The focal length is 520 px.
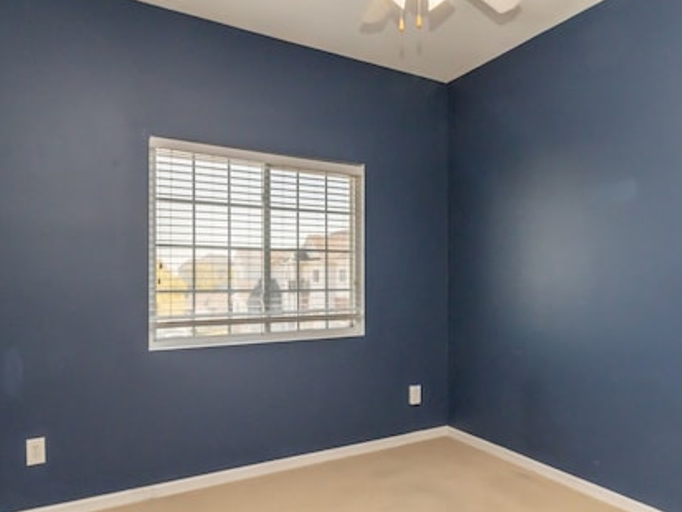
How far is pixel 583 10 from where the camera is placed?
114 inches

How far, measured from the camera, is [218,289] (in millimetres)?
3152

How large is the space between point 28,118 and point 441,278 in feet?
8.69

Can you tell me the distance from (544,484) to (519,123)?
2.22 m

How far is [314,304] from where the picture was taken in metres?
3.45

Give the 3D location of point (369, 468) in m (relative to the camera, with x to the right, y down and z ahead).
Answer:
(0.18, 1.34, 3.16)

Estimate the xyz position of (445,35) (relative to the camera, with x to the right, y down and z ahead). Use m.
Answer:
(0.64, -1.32, 3.23)

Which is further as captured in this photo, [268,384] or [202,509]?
[268,384]

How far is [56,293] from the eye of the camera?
2.74 meters

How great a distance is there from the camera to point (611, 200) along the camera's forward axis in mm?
2669

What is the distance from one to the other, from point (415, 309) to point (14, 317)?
2.37 m

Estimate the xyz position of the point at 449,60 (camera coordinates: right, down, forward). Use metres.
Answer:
(0.75, -1.31, 3.58)

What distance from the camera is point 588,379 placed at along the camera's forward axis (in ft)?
8.92

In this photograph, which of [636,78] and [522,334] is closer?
[636,78]

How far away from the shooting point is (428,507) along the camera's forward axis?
2.56 meters

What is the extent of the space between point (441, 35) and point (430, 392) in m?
2.40

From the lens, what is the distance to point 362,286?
357 centimetres

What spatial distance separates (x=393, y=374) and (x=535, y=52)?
2283mm

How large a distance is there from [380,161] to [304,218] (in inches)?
27.5

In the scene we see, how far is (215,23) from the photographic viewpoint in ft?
10.6

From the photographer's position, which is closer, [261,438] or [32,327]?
[32,327]
